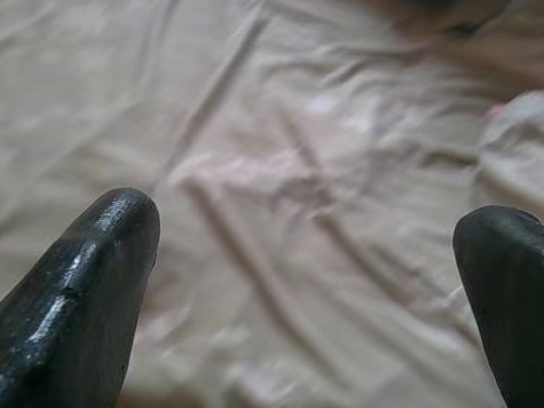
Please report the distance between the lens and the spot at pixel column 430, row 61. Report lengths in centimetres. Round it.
about 79 centimeters

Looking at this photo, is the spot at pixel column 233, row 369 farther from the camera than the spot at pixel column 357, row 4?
no

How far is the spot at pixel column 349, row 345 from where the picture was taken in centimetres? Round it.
about 42 centimeters

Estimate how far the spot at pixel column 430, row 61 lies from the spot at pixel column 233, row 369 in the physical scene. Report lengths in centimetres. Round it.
about 64 centimeters

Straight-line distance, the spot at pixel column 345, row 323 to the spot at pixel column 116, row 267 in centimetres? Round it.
about 39 centimeters

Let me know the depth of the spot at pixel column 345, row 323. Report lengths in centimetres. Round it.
about 44 centimeters

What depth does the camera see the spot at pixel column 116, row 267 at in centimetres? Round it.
about 8 centimeters

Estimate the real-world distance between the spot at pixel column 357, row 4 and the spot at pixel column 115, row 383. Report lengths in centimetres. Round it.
about 91 centimeters

